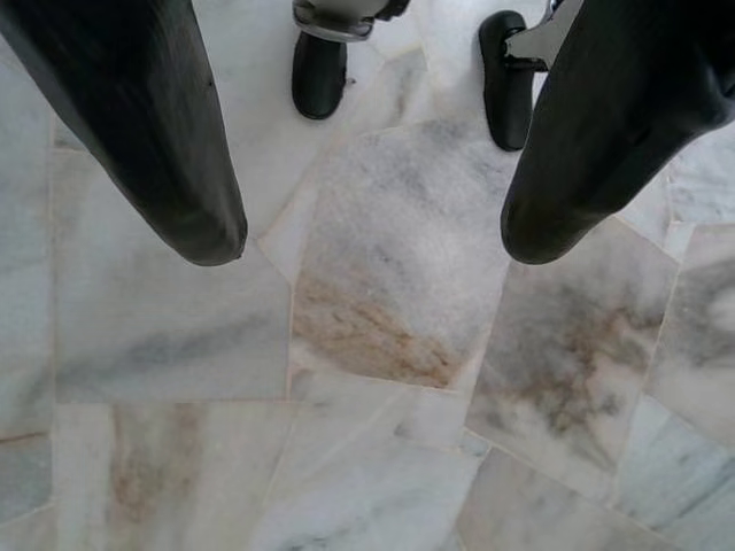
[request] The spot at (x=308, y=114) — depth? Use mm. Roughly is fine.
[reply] 618
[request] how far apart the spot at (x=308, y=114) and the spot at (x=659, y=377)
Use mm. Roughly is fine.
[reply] 732
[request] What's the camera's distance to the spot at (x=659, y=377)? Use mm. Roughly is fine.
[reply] 792
